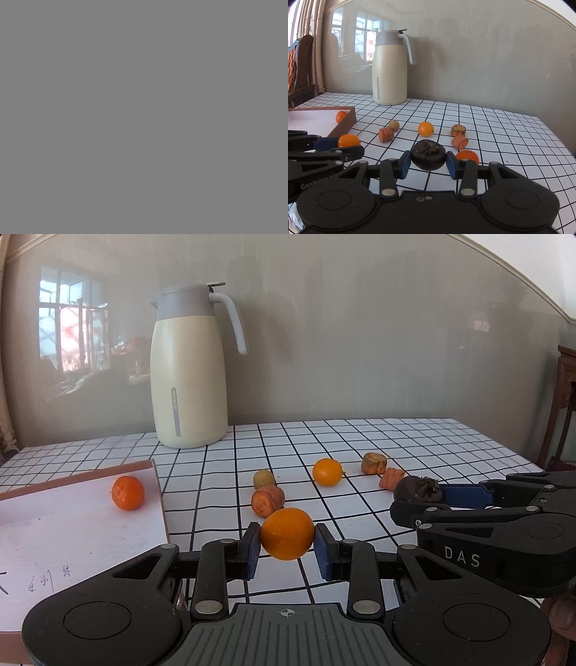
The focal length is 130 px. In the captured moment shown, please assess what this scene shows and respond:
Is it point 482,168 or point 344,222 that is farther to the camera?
point 482,168

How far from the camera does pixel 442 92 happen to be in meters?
0.540

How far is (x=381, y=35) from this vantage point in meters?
0.365

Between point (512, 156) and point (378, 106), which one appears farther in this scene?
point (378, 106)

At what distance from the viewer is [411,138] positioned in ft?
0.965

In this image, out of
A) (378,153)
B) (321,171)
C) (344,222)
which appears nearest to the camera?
(344,222)

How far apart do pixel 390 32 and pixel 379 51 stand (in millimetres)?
75

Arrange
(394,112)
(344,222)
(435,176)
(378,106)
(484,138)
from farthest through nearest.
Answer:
(378,106), (394,112), (484,138), (435,176), (344,222)

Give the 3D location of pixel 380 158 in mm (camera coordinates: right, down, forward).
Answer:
(-90, 67, 231)

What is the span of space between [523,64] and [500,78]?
128mm

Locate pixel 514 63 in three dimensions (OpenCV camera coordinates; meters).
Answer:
(0.344, -0.238, 0.422)

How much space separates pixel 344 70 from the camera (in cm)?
58.5

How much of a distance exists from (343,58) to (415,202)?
77.6 centimetres

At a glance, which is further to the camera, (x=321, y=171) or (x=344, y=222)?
(x=321, y=171)

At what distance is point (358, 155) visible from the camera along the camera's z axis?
0.151 m

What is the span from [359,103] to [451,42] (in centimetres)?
43.2

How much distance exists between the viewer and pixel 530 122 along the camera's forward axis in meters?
0.403

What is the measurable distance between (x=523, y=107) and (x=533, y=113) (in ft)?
0.227

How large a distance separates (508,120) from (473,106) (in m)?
0.146

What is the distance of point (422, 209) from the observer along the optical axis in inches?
1.85

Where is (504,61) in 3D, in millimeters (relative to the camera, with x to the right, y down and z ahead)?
(296, -240, 432)

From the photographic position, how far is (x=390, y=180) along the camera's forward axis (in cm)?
6.7

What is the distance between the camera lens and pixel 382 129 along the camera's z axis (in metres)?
0.267
